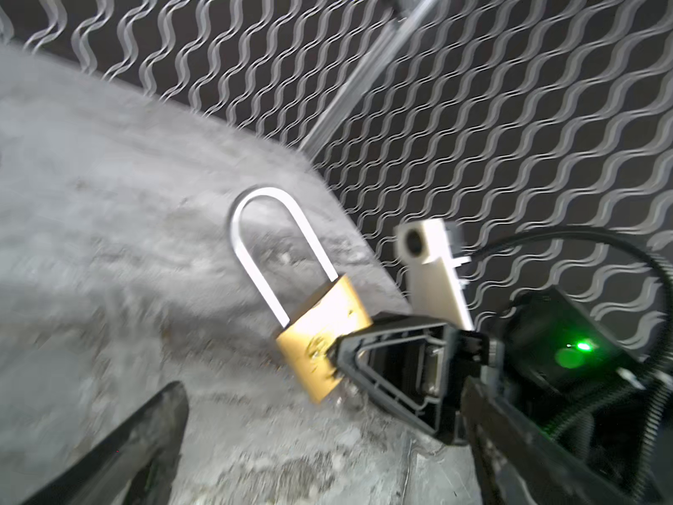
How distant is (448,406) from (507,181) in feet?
1.637

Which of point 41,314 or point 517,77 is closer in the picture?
point 41,314

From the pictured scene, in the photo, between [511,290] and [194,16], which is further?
[511,290]

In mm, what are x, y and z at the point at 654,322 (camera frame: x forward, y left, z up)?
(457, -486, -99)

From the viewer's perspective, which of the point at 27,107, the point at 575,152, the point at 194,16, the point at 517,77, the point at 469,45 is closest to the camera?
the point at 27,107

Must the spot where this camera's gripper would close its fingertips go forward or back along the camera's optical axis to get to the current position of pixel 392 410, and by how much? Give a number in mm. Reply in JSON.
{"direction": "forward", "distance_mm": 83}

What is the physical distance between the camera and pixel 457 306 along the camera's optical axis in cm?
21.6

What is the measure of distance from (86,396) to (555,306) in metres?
0.327

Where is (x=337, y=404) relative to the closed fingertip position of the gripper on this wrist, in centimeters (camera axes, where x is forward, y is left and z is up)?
(22.3, -0.5, -11.0)

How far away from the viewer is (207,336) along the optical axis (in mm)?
259

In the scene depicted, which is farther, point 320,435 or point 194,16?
point 194,16

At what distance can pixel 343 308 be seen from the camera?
0.576ft

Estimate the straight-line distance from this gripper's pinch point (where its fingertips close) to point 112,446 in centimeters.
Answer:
5.7

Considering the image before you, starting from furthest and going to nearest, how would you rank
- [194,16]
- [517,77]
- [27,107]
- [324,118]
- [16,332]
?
1. [324,118]
2. [517,77]
3. [194,16]
4. [27,107]
5. [16,332]

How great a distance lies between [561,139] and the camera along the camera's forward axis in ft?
1.651

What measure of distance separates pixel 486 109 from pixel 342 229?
0.368 metres

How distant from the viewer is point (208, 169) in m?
0.409

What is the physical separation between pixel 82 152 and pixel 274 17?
0.395 m

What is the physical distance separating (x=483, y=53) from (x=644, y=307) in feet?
1.646

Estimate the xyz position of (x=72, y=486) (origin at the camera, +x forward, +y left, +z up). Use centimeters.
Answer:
(5.9, 5.4, -4.5)

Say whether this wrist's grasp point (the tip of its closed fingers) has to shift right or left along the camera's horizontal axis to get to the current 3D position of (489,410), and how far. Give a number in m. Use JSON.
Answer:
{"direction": "right", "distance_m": 0.048}

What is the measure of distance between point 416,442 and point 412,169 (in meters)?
0.499

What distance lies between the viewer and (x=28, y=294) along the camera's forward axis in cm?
18.5

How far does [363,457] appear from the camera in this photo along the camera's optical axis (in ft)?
0.992

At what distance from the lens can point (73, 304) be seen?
0.200 meters

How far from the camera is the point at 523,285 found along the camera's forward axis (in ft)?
1.797

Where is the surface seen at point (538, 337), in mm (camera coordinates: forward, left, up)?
(220, -150, -59)
